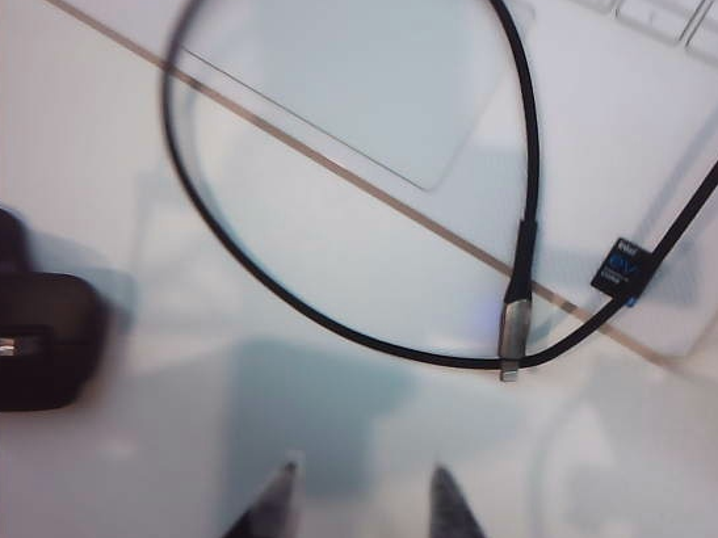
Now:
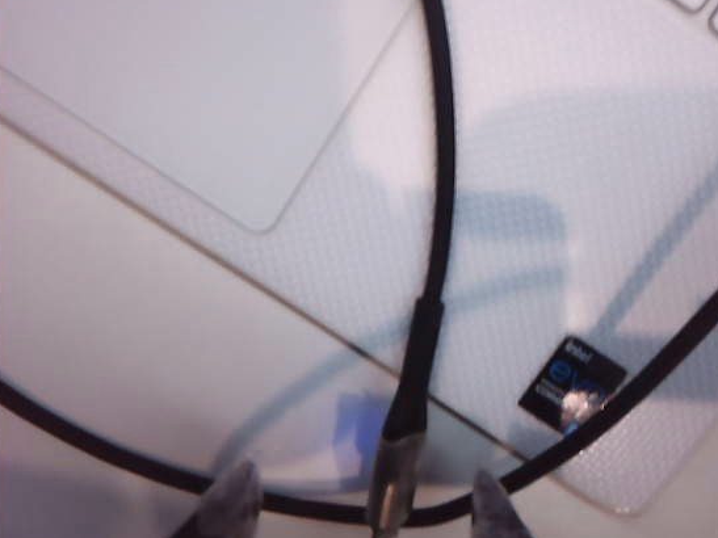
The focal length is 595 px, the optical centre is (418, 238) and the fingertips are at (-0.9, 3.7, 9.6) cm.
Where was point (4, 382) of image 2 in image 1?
[282, 287]
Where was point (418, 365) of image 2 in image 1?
[522, 258]
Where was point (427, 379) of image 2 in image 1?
[528, 267]
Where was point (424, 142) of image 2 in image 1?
[520, 132]
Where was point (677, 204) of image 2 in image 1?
[681, 152]
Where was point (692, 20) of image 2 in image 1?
[676, 48]
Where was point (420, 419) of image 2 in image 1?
[526, 290]
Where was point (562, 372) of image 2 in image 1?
[617, 262]
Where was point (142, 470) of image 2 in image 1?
[361, 341]
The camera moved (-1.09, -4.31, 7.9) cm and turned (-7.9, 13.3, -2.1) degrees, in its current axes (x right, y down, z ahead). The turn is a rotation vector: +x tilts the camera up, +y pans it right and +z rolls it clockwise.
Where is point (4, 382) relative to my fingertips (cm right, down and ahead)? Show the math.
Match in image 1: (282, 287)
Lens distortion: small
With the camera's turn undone = (282, 287) rotated by (7.9, -13.3, 2.1) degrees = (125, 197)
Shift in y = 197 - 382 = -185 px
Pixels from centre = 197 - 238 = -41 px
Depth = (focal length * move down - pixels from centre * move ahead) / shift = (595 * (-4.31) - (-41) * 7.9) / (-185) = (-2564.45 - (-323.9)) / (-185) = -2240.55 / (-185) = 12.1 cm
Right of the camera = (x - centre x) * depth / focal length = (4 - 418) * 12.1 / 595 = -8.4 cm
Down from the camera = (y - centre y) * depth / focal length = (382 - 238) * 12.1 / 595 = 2.9 cm
Offset = (right, down, depth) - fingertips = (-8.4, 2.9, 12.1) - (-0.9, 3.7, 9.6) = (-7.5, -0.8, 2.5) cm
Between the fingers? no
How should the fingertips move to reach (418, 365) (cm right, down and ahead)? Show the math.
Match in image 1: (522, 258)
Lens distortion: small
With the camera's turn undone = (522, 258) rotated by (7.9, -13.3, 2.1) degrees = (383, 177)
Shift in y = 177 - 365 = -188 px
Pixels from centre = 177 - 238 = -61 px
Depth = (focal length * move down - pixels from centre * move ahead) / shift = (595 * (-4.31) - (-61) * 7.9) / (-188) = (-2564.45 - (-481.9)) / (-188) = -2082.55 / (-188) = 11.1 cm
Right of the camera = (x - centre x) * depth / focal length = (418 - 418) * 11.1 / 595 = 0.0 cm
Down from the camera = (y - centre y) * depth / focal length = (365 - 238) * 11.1 / 595 = 2.4 cm
Offset = (right, down, depth) - fingertips = (0.0, 2.4, 11.1) - (-0.9, 3.7, 9.6) = (0.9, -1.3, 1.5) cm
Between the fingers? no
